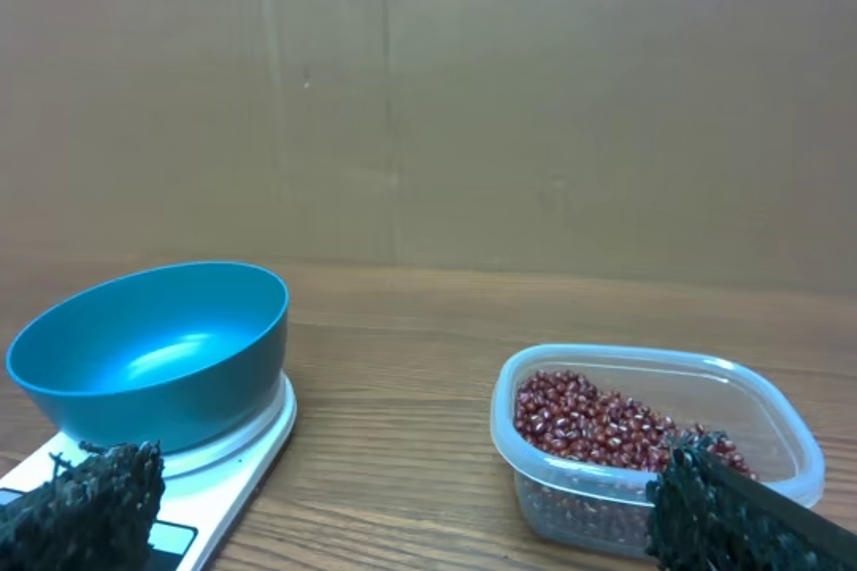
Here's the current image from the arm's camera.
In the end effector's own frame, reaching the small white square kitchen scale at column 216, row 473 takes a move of 12.3 cm to the left, 16.7 cm down and 16.6 cm forward.
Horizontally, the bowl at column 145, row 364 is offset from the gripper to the left.
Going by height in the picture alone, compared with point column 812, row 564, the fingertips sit higher.
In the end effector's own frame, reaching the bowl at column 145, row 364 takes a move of 20.6 cm to the left, 14.5 cm down and 25.4 cm forward.
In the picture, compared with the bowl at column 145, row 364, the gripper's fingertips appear lower.
